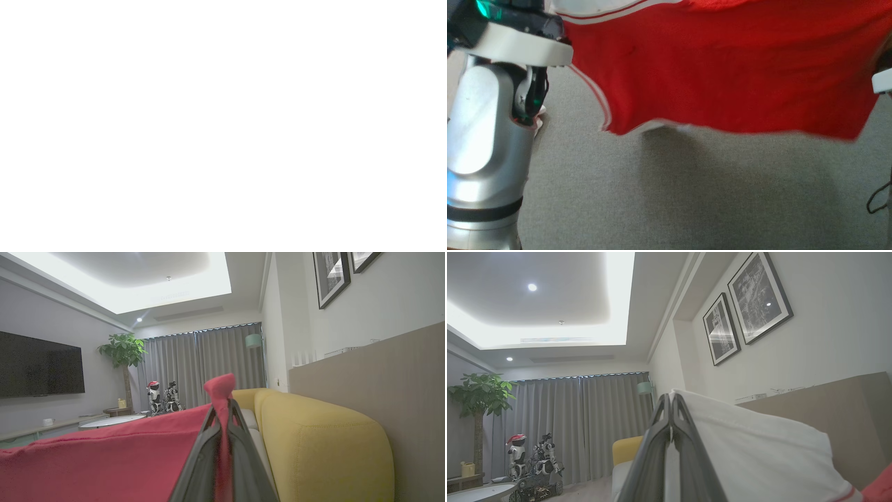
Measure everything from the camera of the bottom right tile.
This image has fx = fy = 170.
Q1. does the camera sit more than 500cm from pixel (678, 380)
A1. nope

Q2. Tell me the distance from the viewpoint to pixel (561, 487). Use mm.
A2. approximately 2684mm

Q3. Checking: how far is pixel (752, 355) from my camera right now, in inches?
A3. approximately 55.7in

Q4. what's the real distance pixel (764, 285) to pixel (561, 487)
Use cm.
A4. approximately 374.8cm

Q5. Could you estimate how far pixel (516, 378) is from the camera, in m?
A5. approximately 3.349m

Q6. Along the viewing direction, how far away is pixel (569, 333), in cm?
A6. approximately 289.1cm

